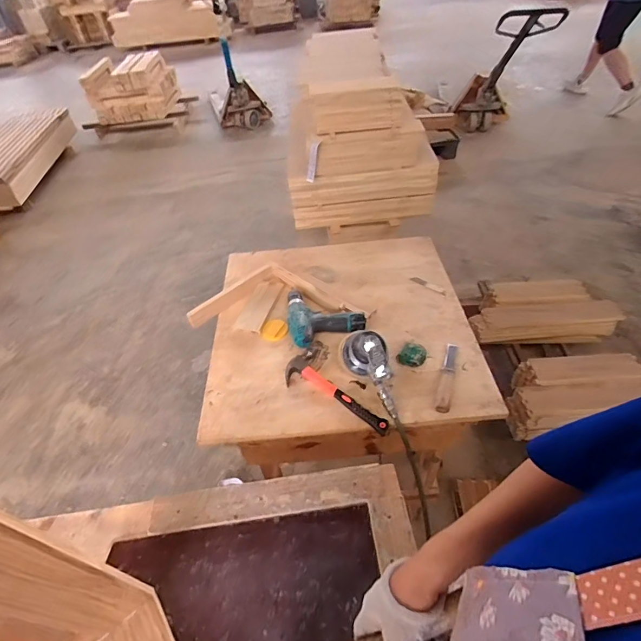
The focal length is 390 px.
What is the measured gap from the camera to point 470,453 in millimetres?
1543

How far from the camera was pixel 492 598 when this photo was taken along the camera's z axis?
263 millimetres

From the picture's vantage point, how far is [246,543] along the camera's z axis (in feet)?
2.10

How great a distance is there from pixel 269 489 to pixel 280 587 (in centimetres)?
14.6

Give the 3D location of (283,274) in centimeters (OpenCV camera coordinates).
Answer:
(-10.7, -13.3, 112.7)

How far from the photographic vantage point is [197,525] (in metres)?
0.66

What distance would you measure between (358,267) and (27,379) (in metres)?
1.75

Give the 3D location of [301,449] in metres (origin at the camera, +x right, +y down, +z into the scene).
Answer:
(-0.042, 0.288, 0.877)

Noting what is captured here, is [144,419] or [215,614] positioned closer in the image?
[215,614]

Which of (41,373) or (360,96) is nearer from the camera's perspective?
(360,96)

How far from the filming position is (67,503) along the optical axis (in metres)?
1.42

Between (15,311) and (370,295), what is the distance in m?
2.25

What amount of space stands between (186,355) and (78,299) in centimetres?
95.2

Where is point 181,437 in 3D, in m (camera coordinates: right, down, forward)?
(-0.579, 0.487, 1.623)

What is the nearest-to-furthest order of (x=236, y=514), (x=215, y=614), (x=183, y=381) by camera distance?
1. (x=215, y=614)
2. (x=236, y=514)
3. (x=183, y=381)

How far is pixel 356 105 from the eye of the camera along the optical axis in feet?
5.23

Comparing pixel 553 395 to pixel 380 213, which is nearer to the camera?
pixel 553 395

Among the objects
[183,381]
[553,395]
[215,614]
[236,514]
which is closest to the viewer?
[215,614]

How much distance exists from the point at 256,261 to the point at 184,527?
0.78 m

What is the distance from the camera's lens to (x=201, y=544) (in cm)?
64.5

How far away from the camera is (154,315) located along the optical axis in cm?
222.2

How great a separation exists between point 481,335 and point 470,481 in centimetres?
60.6

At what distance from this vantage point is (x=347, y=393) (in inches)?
33.94
